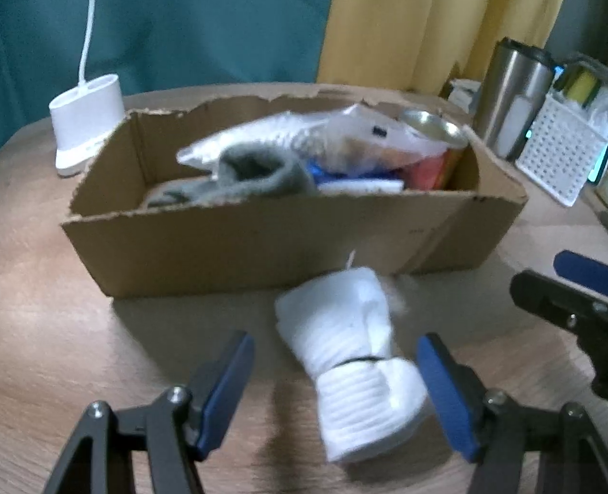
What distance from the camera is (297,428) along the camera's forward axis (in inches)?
4.61

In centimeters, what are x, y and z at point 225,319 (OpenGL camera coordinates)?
(-4.3, -3.9, -15.2)

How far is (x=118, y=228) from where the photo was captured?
0.107 metres

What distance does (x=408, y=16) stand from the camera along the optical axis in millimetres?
331

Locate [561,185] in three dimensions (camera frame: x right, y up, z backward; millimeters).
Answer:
(318, 85, -256)

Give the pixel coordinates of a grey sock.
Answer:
[258, 174]

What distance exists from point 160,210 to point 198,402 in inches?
2.80

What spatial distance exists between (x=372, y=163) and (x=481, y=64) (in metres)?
0.520

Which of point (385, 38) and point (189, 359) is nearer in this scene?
point (189, 359)

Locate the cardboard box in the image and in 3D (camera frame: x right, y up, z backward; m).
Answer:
(258, 251), at (-0.021, -0.002, -0.135)

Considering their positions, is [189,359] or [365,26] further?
[365,26]

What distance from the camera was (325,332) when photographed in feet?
0.402

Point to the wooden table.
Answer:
(47,337)

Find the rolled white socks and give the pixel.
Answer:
(359, 360)

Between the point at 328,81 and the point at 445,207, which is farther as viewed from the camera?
the point at 328,81

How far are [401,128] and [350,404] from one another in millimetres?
153

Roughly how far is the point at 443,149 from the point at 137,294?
206mm

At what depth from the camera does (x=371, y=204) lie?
0.121 m

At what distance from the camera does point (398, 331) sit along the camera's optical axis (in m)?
0.154

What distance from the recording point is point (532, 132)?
0.268m

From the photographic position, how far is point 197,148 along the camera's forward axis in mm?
149
